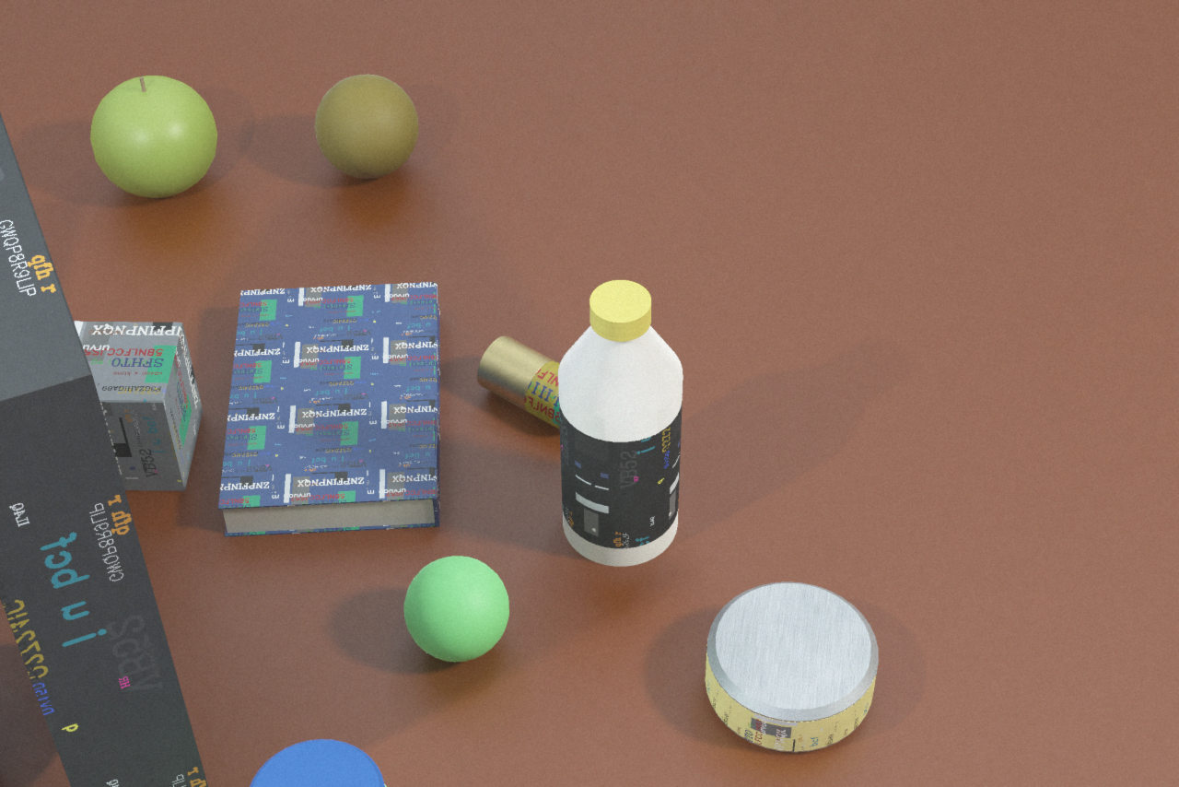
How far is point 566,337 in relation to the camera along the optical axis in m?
1.16

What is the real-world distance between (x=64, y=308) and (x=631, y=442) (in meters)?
0.33

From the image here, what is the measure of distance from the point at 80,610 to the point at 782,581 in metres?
0.39

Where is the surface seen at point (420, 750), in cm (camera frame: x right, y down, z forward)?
(-8.4, 17.7, 95.5)

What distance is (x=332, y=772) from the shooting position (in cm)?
82.6

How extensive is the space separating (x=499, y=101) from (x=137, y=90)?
0.25m

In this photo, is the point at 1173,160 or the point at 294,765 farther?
the point at 1173,160

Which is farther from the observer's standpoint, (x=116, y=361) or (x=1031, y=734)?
(x=116, y=361)

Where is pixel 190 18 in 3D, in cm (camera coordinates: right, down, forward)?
(-28.7, -26.9, 138.5)

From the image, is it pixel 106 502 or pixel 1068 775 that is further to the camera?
pixel 1068 775

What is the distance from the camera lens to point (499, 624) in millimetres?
969

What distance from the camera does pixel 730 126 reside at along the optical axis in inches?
50.92

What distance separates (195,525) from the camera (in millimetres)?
1057

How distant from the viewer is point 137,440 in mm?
1044

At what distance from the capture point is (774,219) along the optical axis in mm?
1228

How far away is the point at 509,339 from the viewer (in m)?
1.11

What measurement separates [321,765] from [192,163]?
51.0 cm
